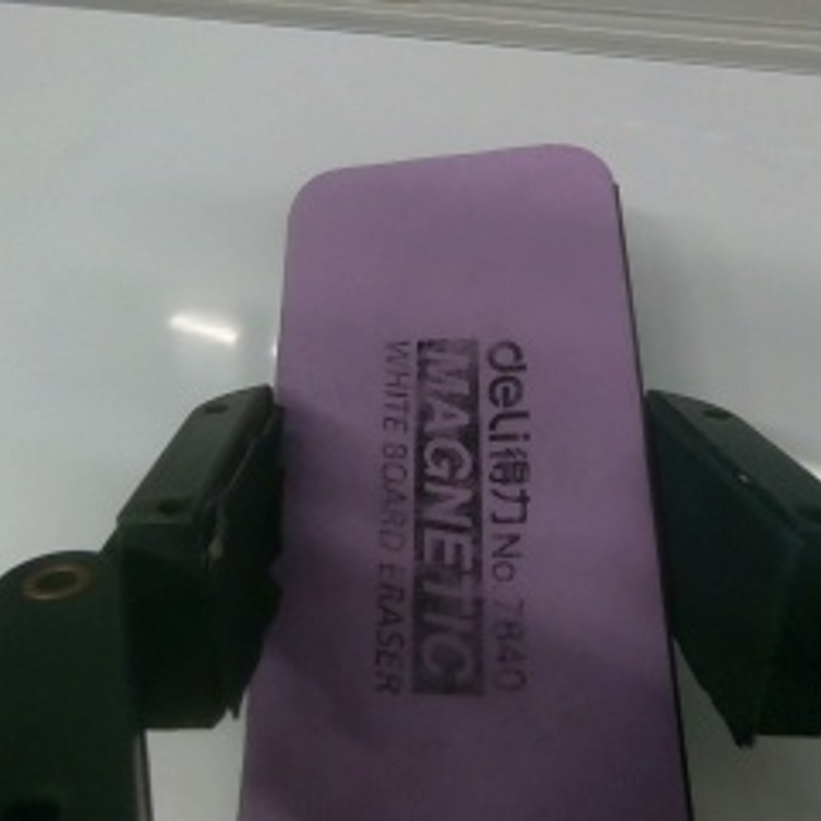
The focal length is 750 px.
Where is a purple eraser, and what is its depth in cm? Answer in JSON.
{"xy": [460, 696], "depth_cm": 7.9}
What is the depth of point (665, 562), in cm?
8.3
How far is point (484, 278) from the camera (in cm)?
9.4
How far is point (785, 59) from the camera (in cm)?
14.3
